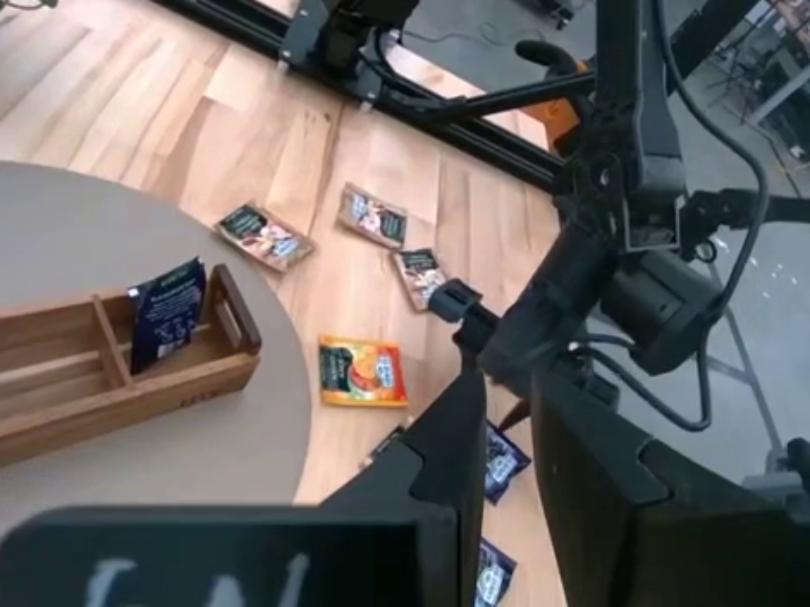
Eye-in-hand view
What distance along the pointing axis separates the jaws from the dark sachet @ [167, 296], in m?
0.244 m
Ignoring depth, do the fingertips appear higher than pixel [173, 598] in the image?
yes
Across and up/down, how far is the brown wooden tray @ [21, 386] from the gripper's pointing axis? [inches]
11.1 in to the left, 4.3 in down
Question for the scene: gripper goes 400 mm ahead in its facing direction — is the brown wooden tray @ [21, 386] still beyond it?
no
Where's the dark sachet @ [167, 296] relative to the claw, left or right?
left
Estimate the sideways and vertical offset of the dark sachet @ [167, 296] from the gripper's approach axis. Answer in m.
0.202 m to the left, 0.064 m down
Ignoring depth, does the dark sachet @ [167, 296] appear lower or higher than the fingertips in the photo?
higher
